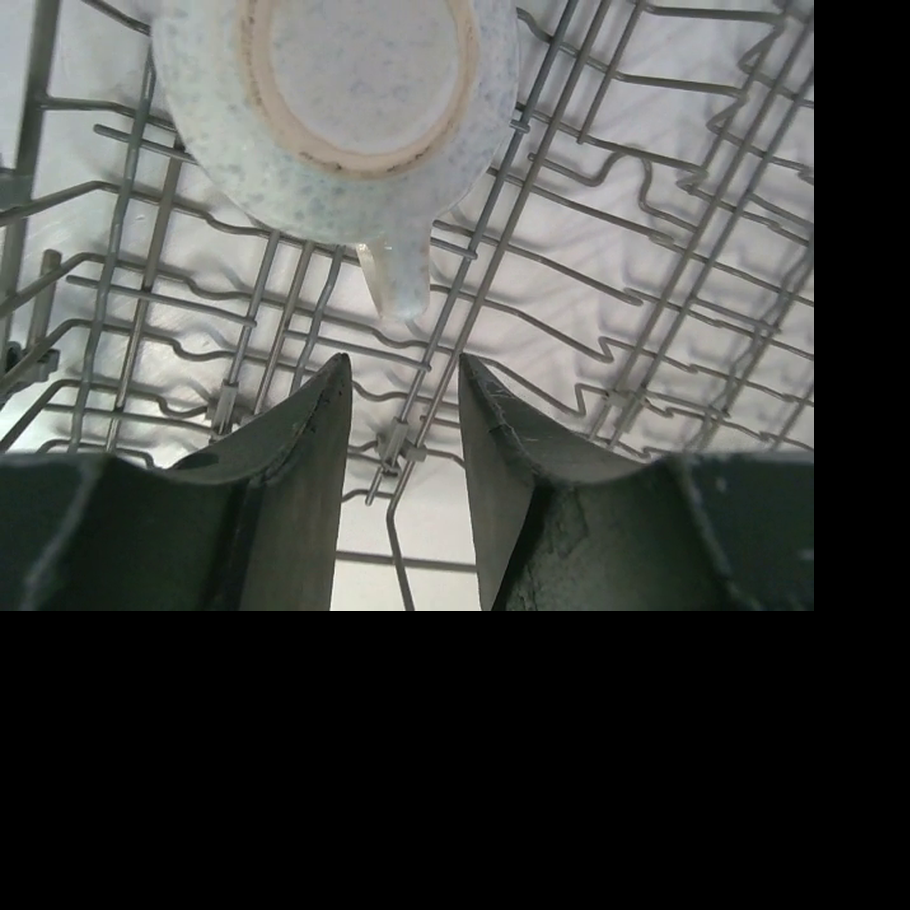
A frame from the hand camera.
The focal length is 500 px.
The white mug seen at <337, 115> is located 74 millimetres from the end effector's fingertips.
